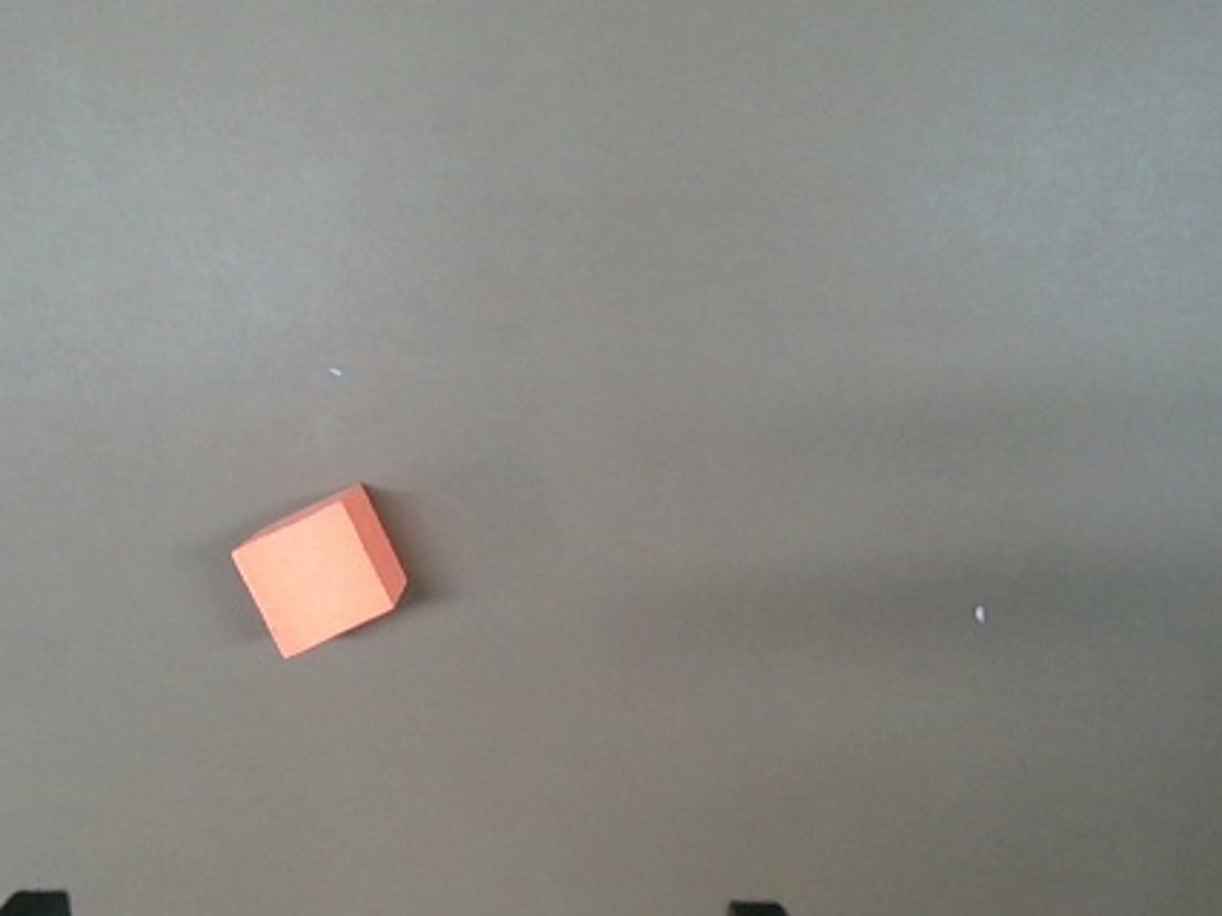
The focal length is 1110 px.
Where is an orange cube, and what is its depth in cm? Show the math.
Position in the image: (321, 573)
Edge pixels: (255, 607), (391, 539)
Size in the image = sqrt((391 - 255)**2 + (607 - 539)**2) = 152 px
Real size ~ 7.6 cm
Distance = focal length * real size / size in the image = 1110 * 7.6 / 152 = 55.5 cm
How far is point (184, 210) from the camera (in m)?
0.560
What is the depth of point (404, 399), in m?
0.572
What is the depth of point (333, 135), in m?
0.551
